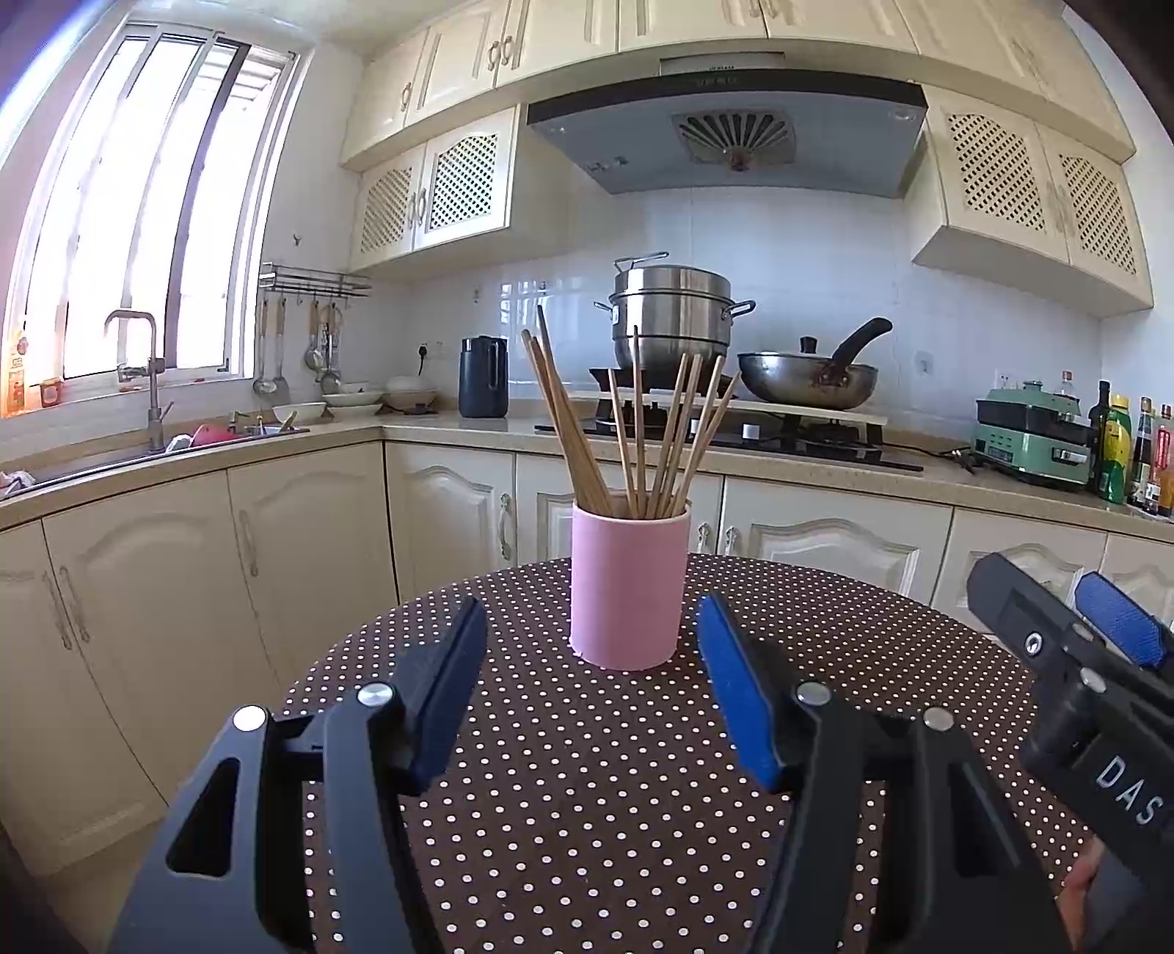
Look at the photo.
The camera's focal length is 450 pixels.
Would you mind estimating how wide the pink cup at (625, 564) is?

About 7.7cm

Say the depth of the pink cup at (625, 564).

About 28.1cm

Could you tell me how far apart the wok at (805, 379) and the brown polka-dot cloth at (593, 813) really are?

About 81.7cm

